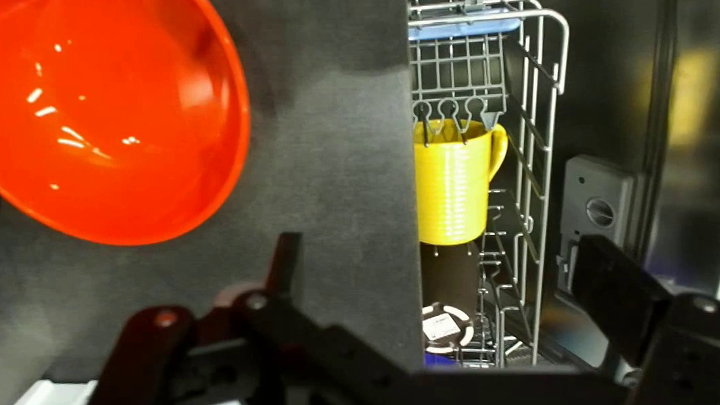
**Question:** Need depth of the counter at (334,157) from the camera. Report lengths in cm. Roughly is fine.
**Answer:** 25 cm

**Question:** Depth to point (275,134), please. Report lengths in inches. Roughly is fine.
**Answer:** 10 in

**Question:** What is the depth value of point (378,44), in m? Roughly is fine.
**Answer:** 0.22 m

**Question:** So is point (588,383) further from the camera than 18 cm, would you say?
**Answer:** nope

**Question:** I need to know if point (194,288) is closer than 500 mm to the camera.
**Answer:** yep

